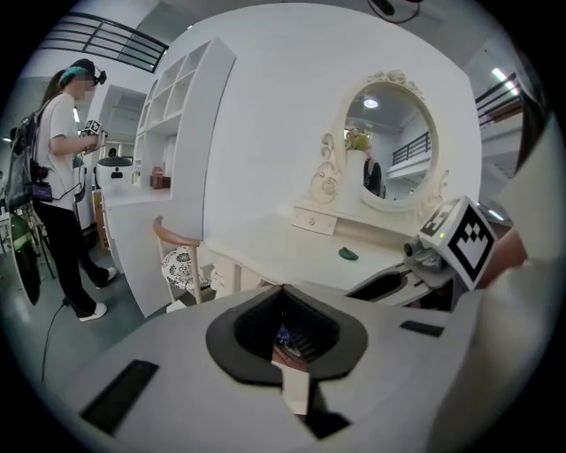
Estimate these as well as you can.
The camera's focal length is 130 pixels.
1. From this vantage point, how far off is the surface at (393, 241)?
approx. 496 mm
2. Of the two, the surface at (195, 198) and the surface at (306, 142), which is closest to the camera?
the surface at (306, 142)
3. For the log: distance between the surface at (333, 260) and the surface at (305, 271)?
approx. 100 mm
